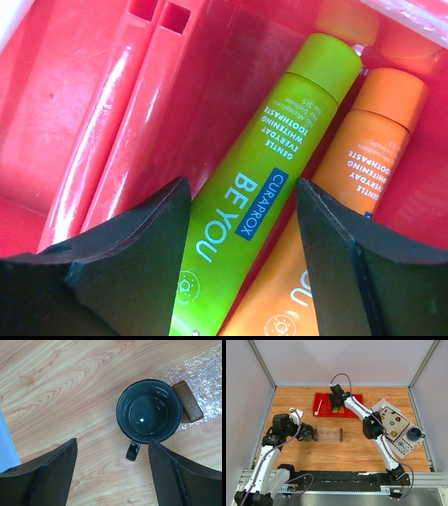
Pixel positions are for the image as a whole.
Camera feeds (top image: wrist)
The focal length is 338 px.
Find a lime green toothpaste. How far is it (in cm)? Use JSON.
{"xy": [275, 148], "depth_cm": 13.4}
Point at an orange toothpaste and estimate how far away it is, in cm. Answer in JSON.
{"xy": [364, 148], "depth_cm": 14.1}
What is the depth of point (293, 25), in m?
0.15
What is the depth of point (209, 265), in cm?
13.1
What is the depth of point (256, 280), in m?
0.15
